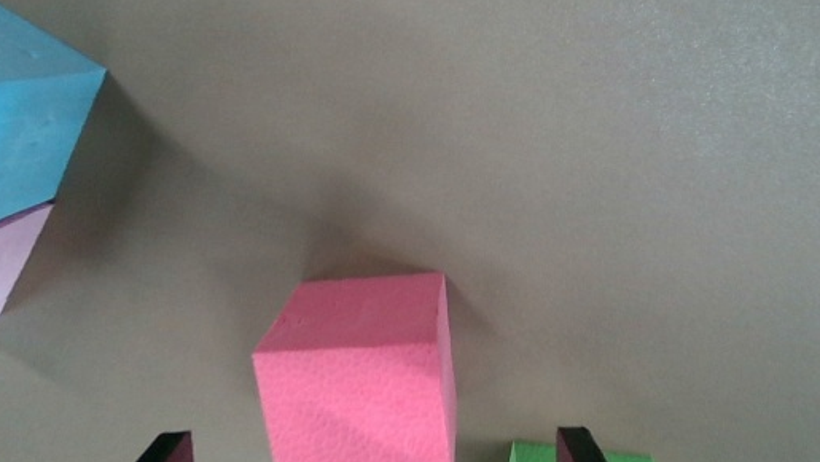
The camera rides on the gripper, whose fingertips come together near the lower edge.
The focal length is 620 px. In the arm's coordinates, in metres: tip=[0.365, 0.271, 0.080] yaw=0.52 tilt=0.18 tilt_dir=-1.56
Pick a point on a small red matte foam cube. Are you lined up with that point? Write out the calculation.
Small red matte foam cube: at (354, 357)
Going straight down, the gripper lands at: (386, 391)
Error right in the picture: about -0.010 m
Error up in the picture: about 0.011 m
Picture right, in the arm's axes = (cos(yaw), sin(yaw)) = (cos(0.52), sin(0.52)) = (0.868, 0.497)
Picture up, in the arm's axes = (-sin(yaw), cos(yaw)) = (-0.497, 0.868)
Move = error right * picture right + error up * picture up = -0.010 * (0.868, 0.497) + 0.011 * (-0.497, 0.868) = (-0.014, 0.005) m
Target = tip + move = (0.365, 0.271) + (-0.014, 0.005) = (0.351, 0.276) m
Length of the move = sqrt((-0.014)^2 + 0.005^2) = 0.015 m
Lined up (within 0.02 m)? 0.015 < 0.02, so yes
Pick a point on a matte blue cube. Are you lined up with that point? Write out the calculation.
Matte blue cube: at (0, 94)
Going straight down, the gripper lands at: (386, 391)
Error right in the picture: about -0.110 m
Error up in the picture: about 0.090 m
Picture right, in the arm's axes = (cos(yaw), sin(yaw)) = (cos(0.52), sin(0.52)) = (0.868, 0.497)
Picture up, in the arm's axes = (-sin(yaw), cos(yaw)) = (-0.497, 0.868)
Move = error right * picture right + error up * picture up = -0.110 * (0.868, 0.497) + 0.090 * (-0.497, 0.868) = (-0.140, 0.023) m
Target = tip + move = (0.365, 0.271) + (-0.140, 0.023) = (0.225, 0.294) m
Length of the move = sqrt((-0.140)^2 + 0.023^2) = 0.142 m
Lined up (within 0.02 m)? 0.142 >= 0.02, so no
